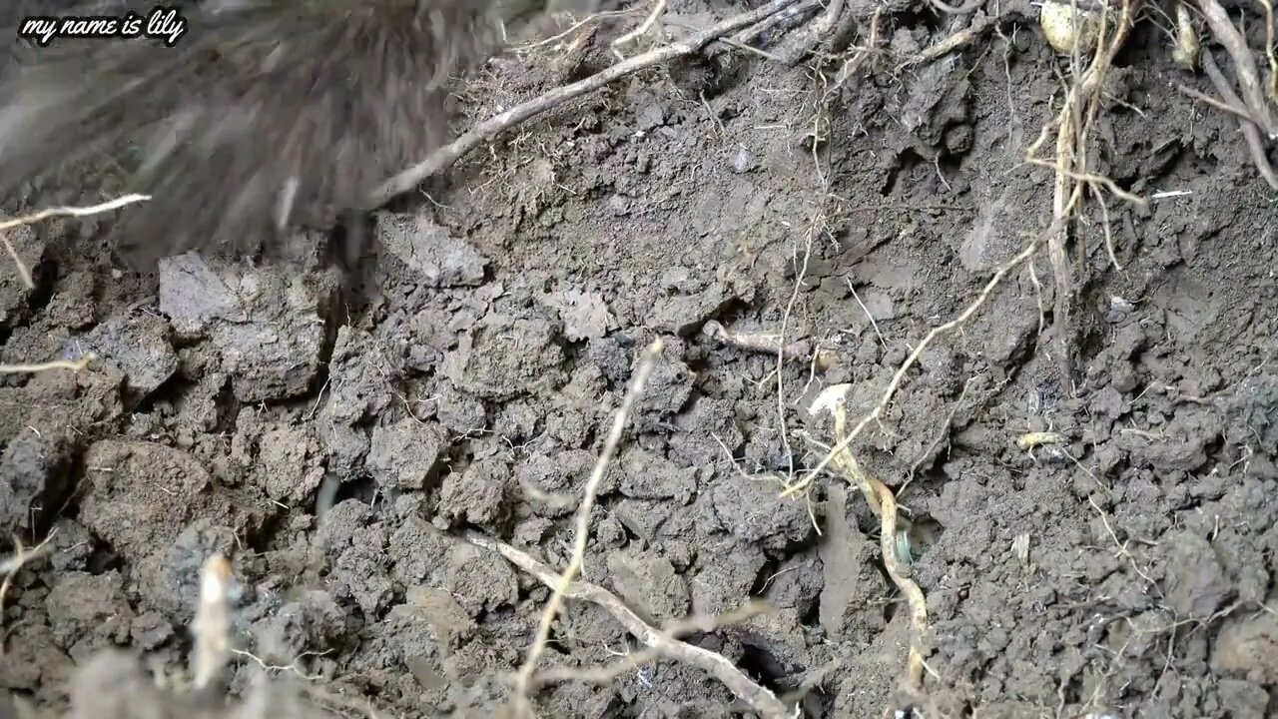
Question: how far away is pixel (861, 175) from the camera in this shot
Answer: 0.513 metres

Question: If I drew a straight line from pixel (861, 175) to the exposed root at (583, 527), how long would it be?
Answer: 0.216 metres

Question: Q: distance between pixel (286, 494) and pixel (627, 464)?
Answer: 0.133 metres

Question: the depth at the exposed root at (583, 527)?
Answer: 0.374 metres

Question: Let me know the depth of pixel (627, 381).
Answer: 0.511 metres

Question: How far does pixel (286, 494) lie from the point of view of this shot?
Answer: 0.487 metres

